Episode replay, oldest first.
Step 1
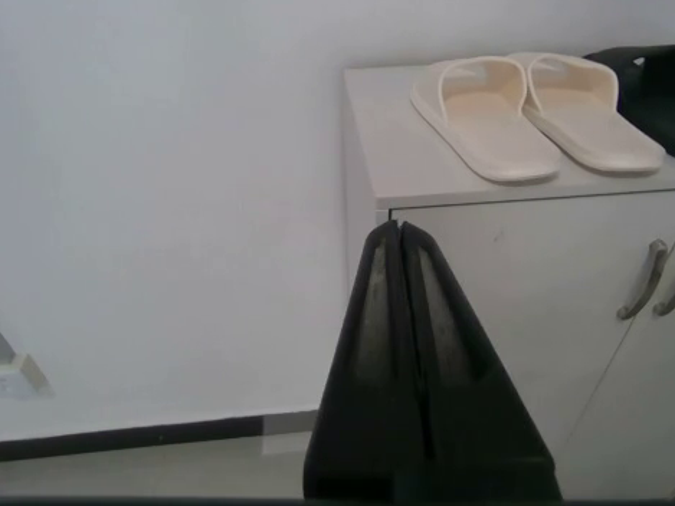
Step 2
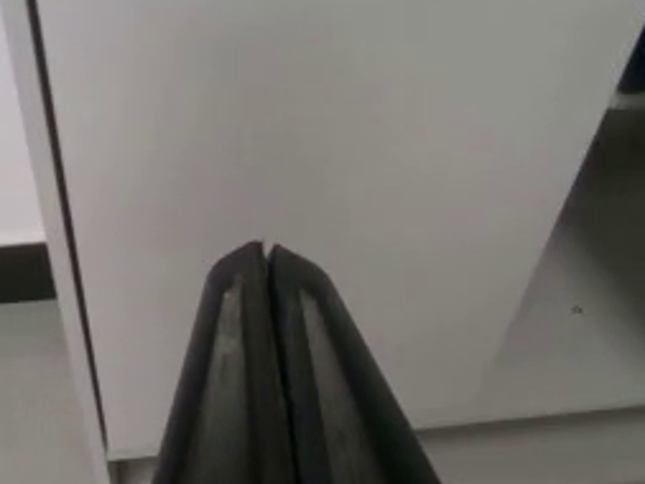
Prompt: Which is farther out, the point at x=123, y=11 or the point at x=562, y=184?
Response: the point at x=562, y=184

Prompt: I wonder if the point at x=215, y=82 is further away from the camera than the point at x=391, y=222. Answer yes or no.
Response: no

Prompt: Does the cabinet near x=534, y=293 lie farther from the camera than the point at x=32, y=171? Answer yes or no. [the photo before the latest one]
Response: no

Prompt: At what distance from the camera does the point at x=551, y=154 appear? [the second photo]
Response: 37.7 cm

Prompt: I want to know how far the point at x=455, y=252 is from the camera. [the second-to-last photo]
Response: 33.3 cm

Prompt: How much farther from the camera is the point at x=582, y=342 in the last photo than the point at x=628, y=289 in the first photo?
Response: 19.5 cm

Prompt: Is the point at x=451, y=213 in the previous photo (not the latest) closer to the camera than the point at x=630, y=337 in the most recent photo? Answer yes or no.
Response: yes

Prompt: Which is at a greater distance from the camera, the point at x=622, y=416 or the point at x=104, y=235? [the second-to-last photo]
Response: the point at x=104, y=235

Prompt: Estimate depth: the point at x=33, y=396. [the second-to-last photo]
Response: 79.2 cm

